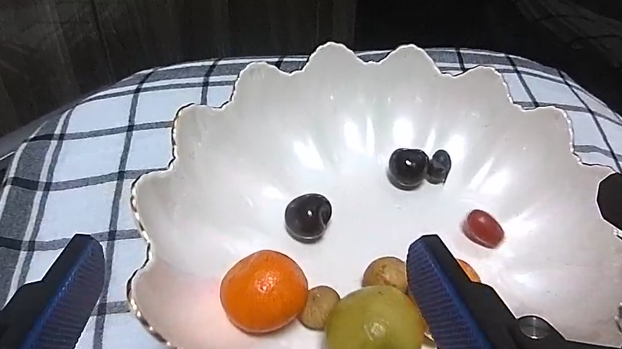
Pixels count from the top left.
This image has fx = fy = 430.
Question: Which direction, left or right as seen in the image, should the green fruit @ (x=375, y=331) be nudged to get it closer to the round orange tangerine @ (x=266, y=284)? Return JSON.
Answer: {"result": "left"}

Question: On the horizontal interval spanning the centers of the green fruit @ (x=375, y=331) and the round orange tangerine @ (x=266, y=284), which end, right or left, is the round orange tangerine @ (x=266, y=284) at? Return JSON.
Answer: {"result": "left"}

